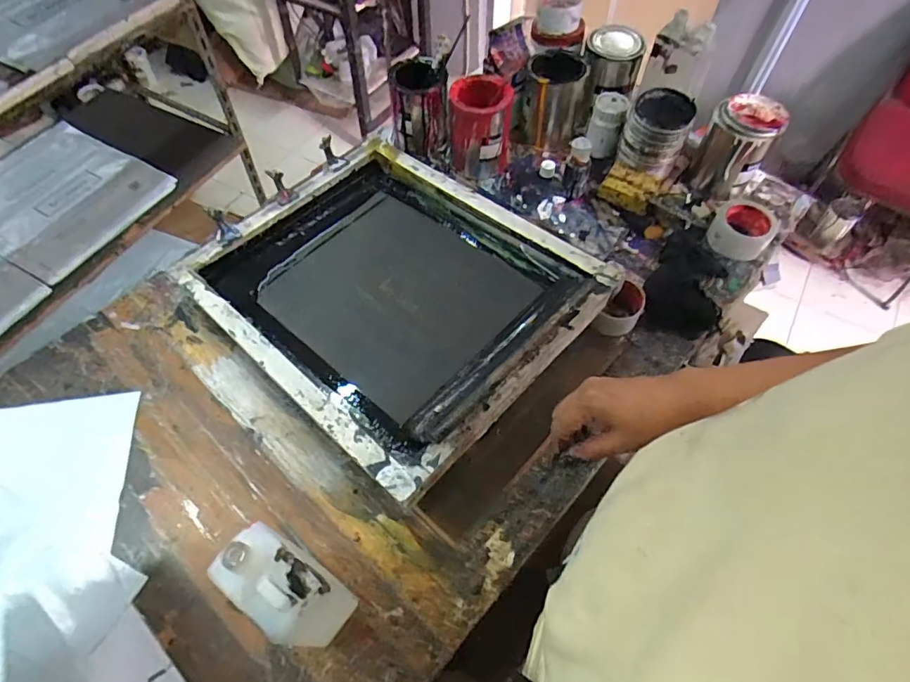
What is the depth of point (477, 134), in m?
0.872
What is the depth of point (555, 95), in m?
0.933
